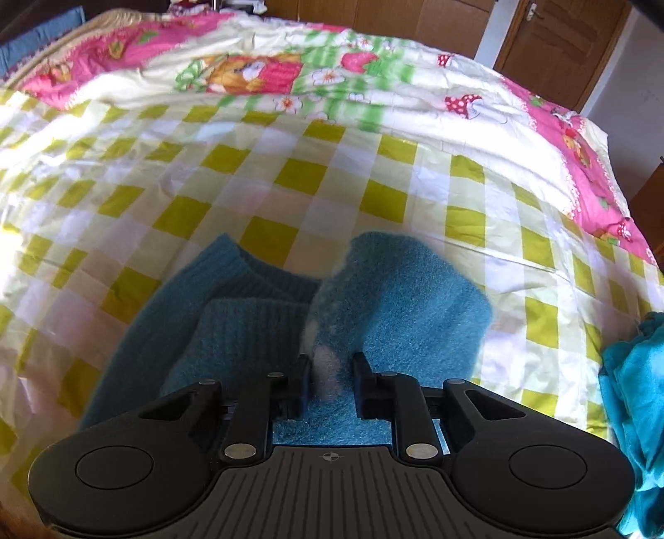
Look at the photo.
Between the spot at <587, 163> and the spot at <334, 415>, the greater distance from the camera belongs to the spot at <587, 163>.
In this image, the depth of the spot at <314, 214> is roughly 347 mm.
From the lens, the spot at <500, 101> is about 585 mm away.
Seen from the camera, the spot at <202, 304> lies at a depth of 226 mm.
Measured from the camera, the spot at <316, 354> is 137 mm away.
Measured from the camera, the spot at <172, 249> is 296 mm away.
